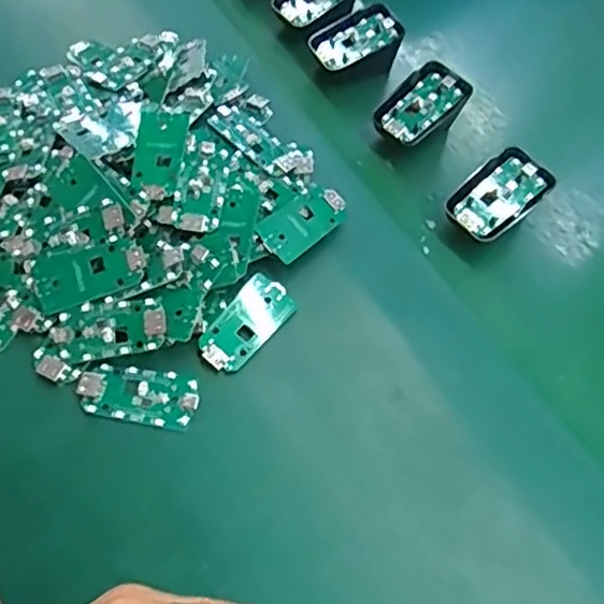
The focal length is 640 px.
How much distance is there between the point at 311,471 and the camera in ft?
1.133

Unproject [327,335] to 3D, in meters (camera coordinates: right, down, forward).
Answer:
(0.015, 0.020, 0.383)

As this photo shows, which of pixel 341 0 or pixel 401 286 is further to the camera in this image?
pixel 341 0

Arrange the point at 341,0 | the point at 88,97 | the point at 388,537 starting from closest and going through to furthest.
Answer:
1. the point at 388,537
2. the point at 88,97
3. the point at 341,0

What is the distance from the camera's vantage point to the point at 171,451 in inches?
13.32

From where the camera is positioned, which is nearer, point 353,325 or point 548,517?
point 548,517

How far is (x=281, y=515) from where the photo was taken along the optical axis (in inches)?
13.22

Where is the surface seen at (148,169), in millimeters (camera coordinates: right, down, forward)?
(-94, -82, 395)

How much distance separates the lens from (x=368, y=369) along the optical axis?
0.377 m

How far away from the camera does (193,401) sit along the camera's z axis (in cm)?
35.3

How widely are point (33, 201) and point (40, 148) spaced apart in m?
0.039

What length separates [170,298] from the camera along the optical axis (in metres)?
0.365

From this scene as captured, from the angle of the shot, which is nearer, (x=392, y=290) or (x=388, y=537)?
(x=388, y=537)

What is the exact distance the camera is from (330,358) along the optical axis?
0.376 metres

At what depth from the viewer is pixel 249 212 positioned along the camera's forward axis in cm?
39.8

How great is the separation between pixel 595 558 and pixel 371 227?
0.758 feet

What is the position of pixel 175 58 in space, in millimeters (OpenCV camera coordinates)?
(-94, -182, 479)

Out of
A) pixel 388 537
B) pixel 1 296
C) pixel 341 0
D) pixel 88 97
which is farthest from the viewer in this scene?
pixel 341 0

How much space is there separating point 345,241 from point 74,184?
0.559ft

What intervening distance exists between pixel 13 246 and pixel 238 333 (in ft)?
0.484

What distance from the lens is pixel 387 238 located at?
42.6cm

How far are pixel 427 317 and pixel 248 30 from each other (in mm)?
335

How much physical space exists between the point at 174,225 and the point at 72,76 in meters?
0.164
